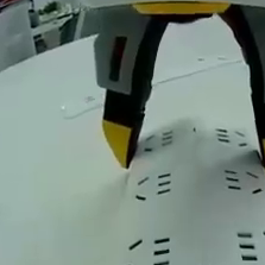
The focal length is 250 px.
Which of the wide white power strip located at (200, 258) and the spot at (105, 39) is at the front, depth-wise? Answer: The wide white power strip located at (200, 258) is the nearer one.
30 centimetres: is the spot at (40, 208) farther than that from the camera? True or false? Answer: False
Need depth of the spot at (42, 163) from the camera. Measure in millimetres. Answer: I'd say 245 millimetres.
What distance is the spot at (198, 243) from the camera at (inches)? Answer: I'd estimate 4.1 inches.
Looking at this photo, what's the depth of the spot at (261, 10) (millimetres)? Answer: Its depth is about 99 millimetres.
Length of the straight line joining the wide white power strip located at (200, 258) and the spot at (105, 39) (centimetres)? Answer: Just about 12.0 centimetres.
